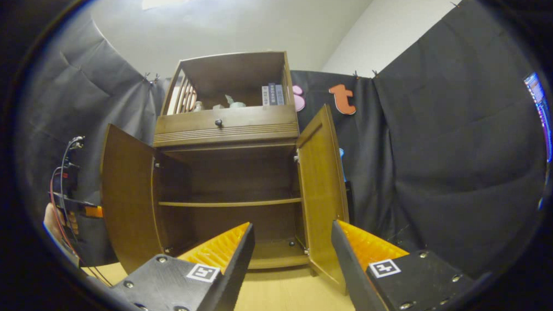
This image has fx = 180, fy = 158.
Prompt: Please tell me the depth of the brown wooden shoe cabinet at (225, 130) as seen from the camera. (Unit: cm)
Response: Estimated at 57 cm.

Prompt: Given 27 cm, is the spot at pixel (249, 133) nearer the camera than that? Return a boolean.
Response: false

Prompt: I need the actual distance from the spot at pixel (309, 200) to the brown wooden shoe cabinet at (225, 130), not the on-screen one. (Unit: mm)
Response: Roughly 374 mm in a straight line.

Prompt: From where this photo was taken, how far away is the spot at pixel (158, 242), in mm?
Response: Maybe 442 mm.

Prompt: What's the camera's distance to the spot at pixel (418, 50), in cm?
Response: That's 72 cm.

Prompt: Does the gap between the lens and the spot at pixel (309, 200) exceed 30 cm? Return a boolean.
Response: true

